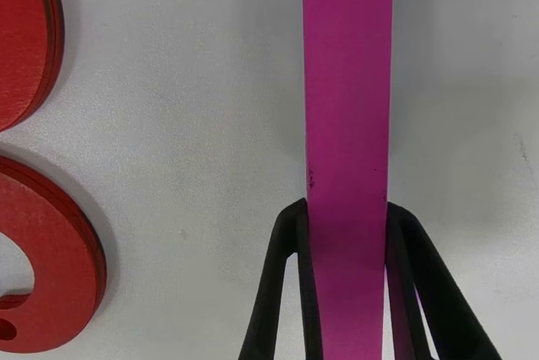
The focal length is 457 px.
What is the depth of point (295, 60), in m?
0.120
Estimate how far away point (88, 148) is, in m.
0.133
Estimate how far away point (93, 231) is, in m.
0.144
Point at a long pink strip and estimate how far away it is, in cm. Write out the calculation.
Location: (347, 91)
Endpoints: (307, 198), (387, 198)
Span in pixels = 387 - 307 = 80 px
Real span: about 1.9 cm
Distance = focal length * real span / span in pixels = 457 * 1.9 / 80 = 10.9 cm
